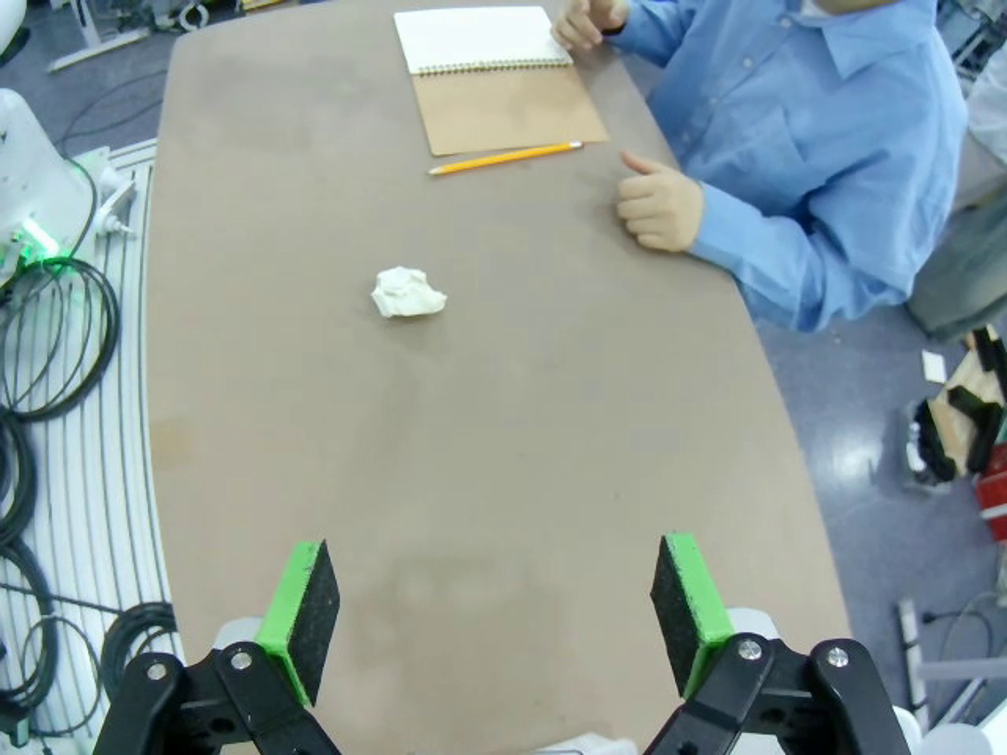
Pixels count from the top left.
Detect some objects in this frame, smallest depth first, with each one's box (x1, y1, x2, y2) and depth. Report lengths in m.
- crumpled white paper: [371, 266, 447, 318], 0.501 m
- white plastic object: [94, 179, 135, 234], 0.618 m
- spiral notebook: [395, 6, 609, 156], 0.622 m
- white plastic object: [96, 164, 132, 197], 0.637 m
- white plastic object: [906, 440, 927, 473], 1.447 m

